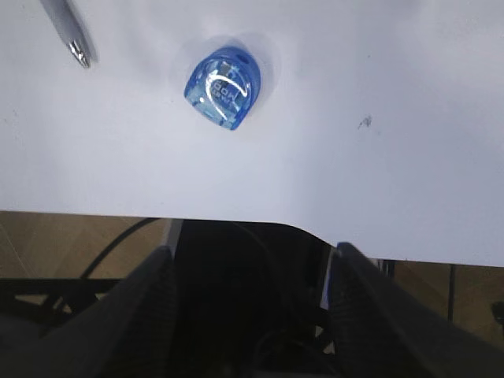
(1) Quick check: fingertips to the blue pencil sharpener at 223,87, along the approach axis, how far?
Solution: Around 0.11 metres forward.
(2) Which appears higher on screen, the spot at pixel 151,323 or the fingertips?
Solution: The fingertips are higher in the photo.
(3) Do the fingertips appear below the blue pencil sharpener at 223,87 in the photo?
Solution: Yes.
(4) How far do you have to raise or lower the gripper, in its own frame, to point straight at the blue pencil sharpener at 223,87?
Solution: Move 0.03 metres up.
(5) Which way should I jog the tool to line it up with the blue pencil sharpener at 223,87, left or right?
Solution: Left for the blue pencil sharpener at 223,87.
